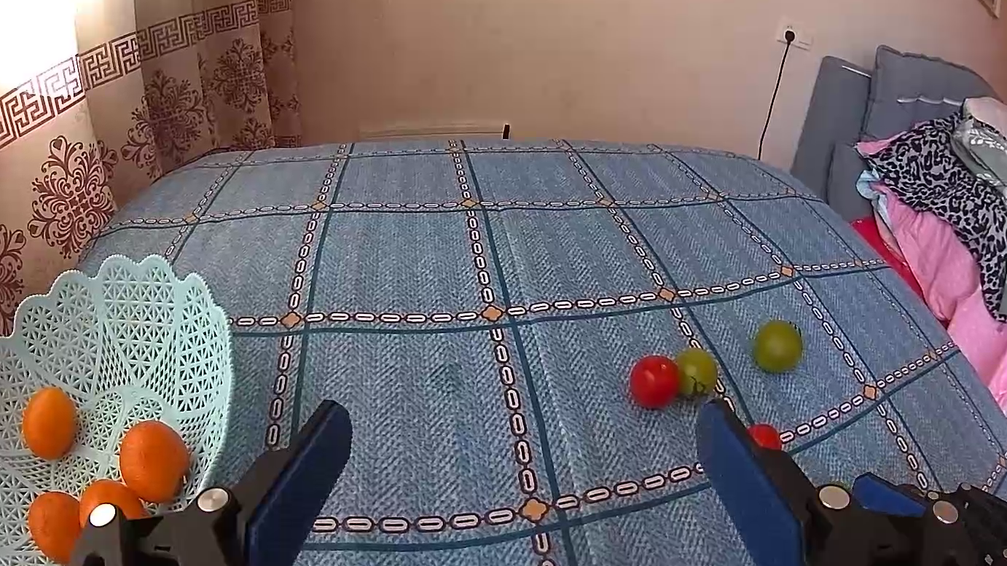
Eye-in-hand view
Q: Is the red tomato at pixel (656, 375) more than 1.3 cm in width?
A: Yes.
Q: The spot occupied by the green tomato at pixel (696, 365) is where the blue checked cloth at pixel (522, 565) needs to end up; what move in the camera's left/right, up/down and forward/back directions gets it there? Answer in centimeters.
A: Right: 9.8 cm, up: 7.5 cm, forward: 7.0 cm.
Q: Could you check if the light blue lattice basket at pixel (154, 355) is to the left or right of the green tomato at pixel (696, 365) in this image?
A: Left.
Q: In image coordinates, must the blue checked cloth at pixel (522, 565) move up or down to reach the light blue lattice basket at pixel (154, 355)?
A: Up.
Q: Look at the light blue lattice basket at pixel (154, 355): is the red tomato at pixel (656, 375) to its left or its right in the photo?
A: Right.
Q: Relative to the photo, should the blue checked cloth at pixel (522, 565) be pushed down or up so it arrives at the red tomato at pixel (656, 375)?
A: Up.
